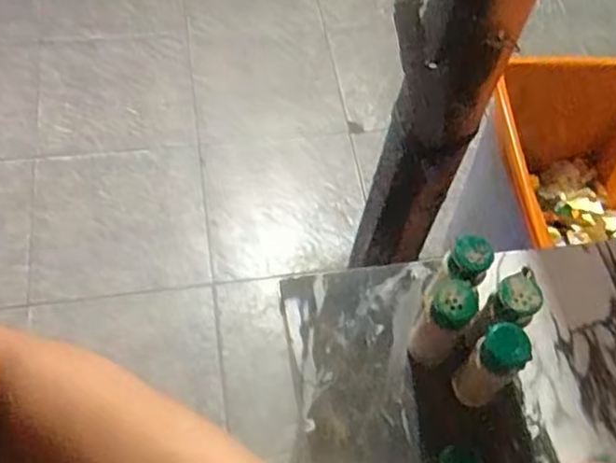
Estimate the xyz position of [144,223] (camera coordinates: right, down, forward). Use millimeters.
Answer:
(-403, -19, 1660)

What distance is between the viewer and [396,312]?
61.4cm

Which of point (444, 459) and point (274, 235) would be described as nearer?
point (444, 459)

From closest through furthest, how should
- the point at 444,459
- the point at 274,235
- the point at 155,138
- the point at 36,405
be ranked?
the point at 36,405 < the point at 444,459 < the point at 274,235 < the point at 155,138

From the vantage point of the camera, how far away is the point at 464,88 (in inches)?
36.93

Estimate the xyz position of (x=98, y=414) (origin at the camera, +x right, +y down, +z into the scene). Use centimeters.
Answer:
(-9.9, 8.6, 31.8)

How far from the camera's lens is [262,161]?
5.780 ft

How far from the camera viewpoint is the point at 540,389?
58.6cm

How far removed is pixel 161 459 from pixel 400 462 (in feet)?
0.979

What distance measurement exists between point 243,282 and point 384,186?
504mm

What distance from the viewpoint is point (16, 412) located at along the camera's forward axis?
308 millimetres

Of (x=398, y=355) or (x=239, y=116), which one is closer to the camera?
(x=398, y=355)

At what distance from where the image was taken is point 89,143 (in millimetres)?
1750

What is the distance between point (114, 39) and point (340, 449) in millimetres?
1770

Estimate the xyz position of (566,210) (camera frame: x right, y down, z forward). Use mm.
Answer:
(483, -39, 1224)

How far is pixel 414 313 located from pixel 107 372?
0.339m

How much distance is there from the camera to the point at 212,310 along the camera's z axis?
1.502 metres

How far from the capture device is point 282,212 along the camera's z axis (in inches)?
66.22

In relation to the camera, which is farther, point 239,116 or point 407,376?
point 239,116

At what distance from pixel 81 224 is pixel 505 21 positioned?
118.2cm

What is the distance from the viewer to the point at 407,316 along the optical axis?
2.008ft

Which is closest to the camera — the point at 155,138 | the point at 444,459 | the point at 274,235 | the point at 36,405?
the point at 36,405

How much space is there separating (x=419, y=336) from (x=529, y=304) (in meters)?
0.115
